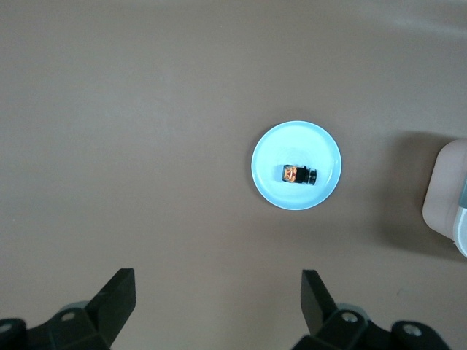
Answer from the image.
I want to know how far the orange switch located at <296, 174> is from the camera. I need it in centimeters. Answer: about 57.4 centimeters
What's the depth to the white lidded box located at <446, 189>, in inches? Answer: about 20.5 inches
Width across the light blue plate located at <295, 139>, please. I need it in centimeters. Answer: about 18.5 centimeters
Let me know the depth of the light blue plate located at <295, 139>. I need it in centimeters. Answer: about 59.5 centimeters
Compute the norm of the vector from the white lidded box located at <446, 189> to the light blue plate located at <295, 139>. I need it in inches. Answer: about 11.6 inches
